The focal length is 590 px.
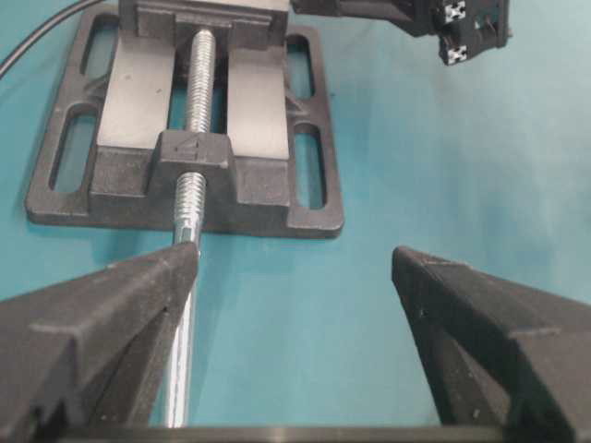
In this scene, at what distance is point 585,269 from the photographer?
1.158 ft

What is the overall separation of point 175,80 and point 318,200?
0.407 feet

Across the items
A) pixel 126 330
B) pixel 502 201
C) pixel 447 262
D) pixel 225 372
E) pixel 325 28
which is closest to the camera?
pixel 126 330

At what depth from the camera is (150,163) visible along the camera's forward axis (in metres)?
0.305

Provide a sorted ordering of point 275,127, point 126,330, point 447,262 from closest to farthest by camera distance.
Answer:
1. point 126,330
2. point 447,262
3. point 275,127

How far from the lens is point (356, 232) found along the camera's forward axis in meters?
0.341

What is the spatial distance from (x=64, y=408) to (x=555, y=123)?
1.415 ft

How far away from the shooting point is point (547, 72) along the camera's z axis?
475 millimetres

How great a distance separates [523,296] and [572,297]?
257 mm

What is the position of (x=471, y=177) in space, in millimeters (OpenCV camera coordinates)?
(122, -26, 385)

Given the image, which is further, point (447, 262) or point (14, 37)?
point (14, 37)

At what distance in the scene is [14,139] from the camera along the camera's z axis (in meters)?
0.340

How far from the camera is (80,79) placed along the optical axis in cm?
36.6

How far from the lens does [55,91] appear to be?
369mm

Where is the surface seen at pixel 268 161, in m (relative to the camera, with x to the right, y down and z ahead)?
(-0.009, -0.031, 0.322)

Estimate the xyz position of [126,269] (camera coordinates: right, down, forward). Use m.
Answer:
(-0.035, 0.011, 0.129)

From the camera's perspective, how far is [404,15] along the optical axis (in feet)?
1.159

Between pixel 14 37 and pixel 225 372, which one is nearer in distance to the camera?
pixel 225 372

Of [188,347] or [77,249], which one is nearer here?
[188,347]

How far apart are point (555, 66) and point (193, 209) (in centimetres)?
36.0

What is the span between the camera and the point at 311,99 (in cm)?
39.5

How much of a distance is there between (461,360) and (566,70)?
427 mm

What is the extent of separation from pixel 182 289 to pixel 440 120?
31.0 cm
